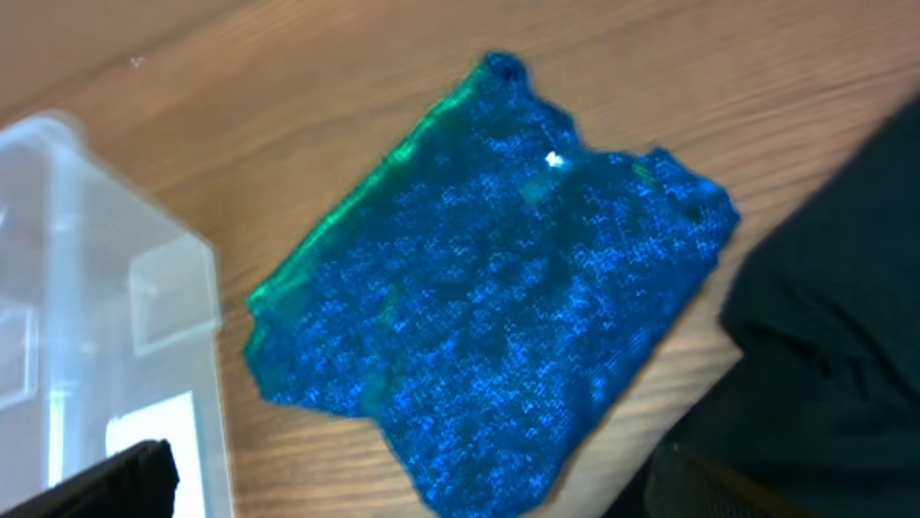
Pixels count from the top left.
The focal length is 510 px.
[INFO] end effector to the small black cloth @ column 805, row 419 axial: 115 mm.
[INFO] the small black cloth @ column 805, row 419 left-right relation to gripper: Right.
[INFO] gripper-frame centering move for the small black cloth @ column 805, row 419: 181 mm right, 83 mm down.
